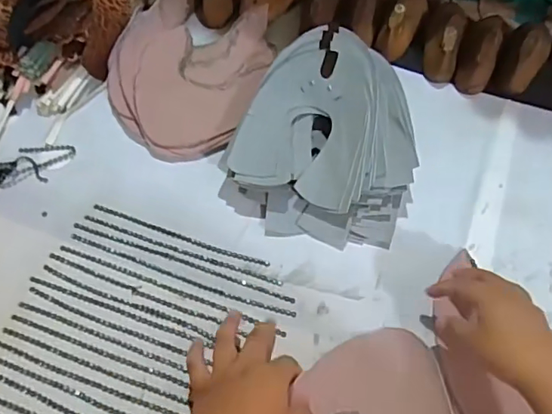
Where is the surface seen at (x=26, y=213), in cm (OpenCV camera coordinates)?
(-25.7, 0.7, 54.6)

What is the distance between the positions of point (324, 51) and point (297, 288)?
0.258 metres

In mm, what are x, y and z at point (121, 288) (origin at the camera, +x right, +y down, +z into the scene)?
(-148, 78, 504)

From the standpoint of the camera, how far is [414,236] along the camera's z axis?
535 millimetres

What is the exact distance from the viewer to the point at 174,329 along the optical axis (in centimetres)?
48.5

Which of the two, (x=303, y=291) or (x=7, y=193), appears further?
(x=7, y=193)

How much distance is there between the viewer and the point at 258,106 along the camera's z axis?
0.557 metres

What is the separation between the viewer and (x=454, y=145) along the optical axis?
595mm

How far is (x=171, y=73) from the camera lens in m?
0.615

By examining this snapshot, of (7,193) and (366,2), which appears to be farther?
(366,2)

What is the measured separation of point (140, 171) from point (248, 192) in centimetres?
12.3

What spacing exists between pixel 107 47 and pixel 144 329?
1.106ft

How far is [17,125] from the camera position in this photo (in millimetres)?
605

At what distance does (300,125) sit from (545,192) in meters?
0.284

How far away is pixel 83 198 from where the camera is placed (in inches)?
21.87

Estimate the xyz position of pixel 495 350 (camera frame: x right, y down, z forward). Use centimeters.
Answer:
(15.9, 10.4, 36.7)

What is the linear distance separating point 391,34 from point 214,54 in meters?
0.219

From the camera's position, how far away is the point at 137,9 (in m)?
0.652

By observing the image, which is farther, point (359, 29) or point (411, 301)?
point (359, 29)

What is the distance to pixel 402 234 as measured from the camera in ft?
1.758

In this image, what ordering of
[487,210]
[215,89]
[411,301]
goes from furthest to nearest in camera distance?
[215,89] > [487,210] > [411,301]

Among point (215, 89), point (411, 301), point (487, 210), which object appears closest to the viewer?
point (411, 301)

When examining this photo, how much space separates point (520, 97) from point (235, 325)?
1.472 feet
